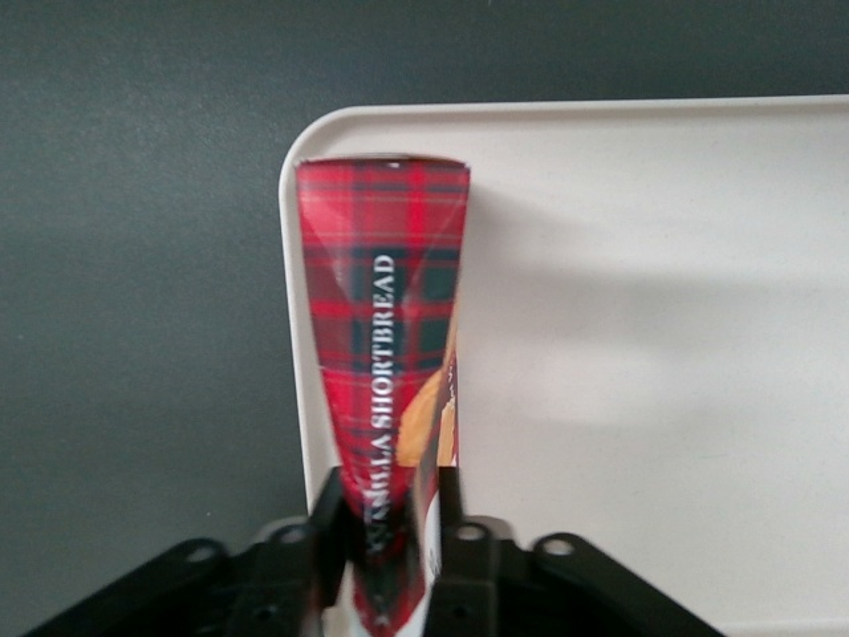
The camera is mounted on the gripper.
[INFO] Wrist camera up/down from the gripper's centerline toward the red cookie box @ <385, 385>: up
